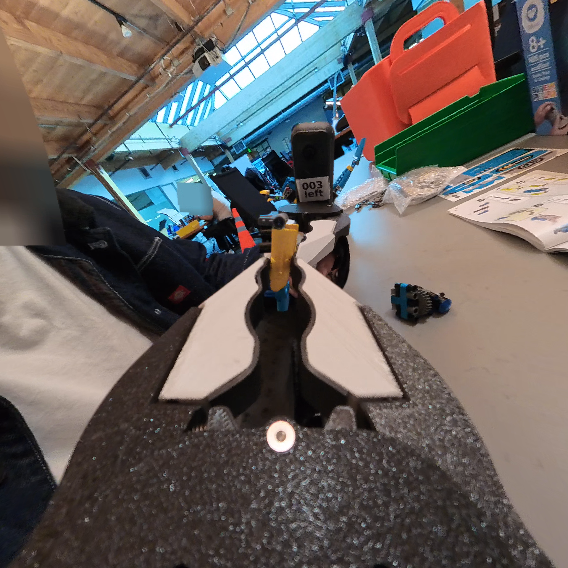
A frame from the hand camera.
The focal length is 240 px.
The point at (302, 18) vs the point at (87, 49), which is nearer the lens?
The point at (87, 49).
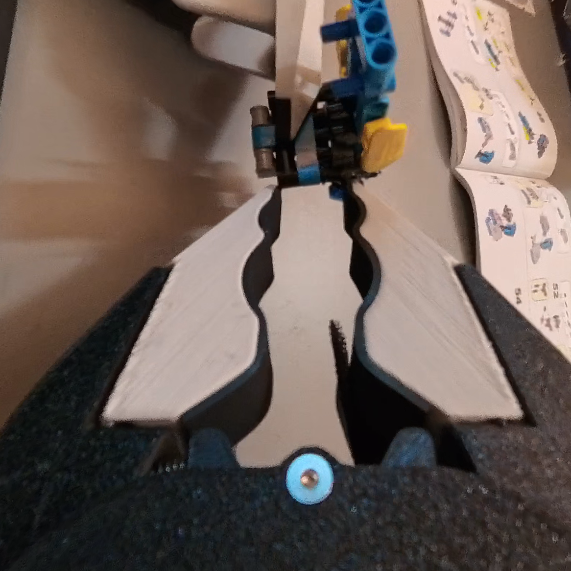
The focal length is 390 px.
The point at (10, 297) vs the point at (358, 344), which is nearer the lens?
The point at (358, 344).
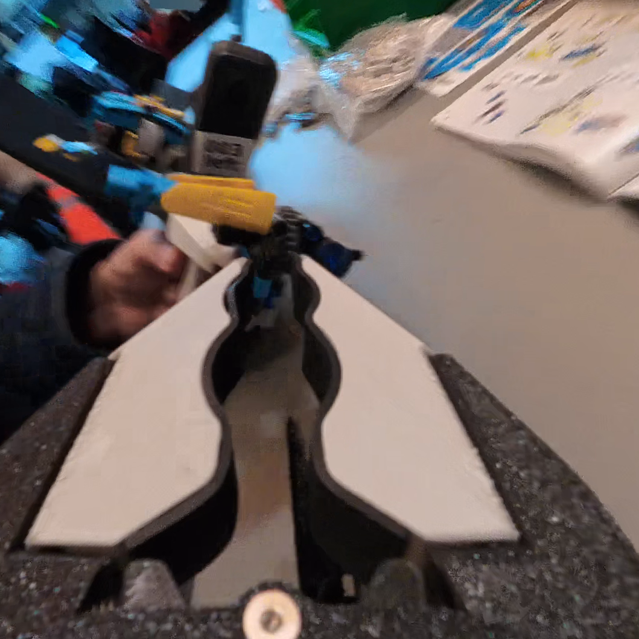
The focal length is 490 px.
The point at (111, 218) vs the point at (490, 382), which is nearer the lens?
The point at (490, 382).
